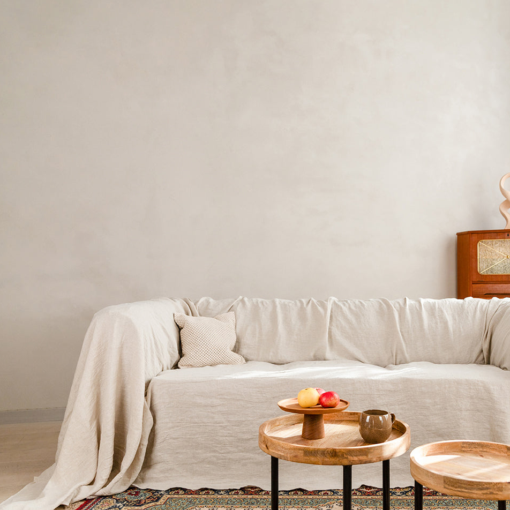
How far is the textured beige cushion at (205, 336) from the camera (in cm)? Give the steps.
Edge pixels: (178, 361), (245, 361)
True size ≈ 35.1 cm
Size in pixels = 245 - 178 = 67 px
Focal length ≈ 520 px
Depth = focal length * true size / size in pixels = 520 * 35.1 / 67 = 272.4 cm
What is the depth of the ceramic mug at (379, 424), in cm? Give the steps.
Edge pixels: (359, 421), (394, 421)
True size ≈ 10.6 cm
Size in pixels = 394 - 359 = 35 px
Depth = focal length * true size / size in pixels = 520 * 10.6 / 35 = 157.5 cm
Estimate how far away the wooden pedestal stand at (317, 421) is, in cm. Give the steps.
Edge pixels: (277, 403), (348, 405)
True size ≈ 22.9 cm
Size in pixels = sqrt((348 - 277)^2 + (405 - 403)^2) = 71 px
Depth = focal length * true size / size in pixels = 520 * 22.9 / 71 = 167.7 cm
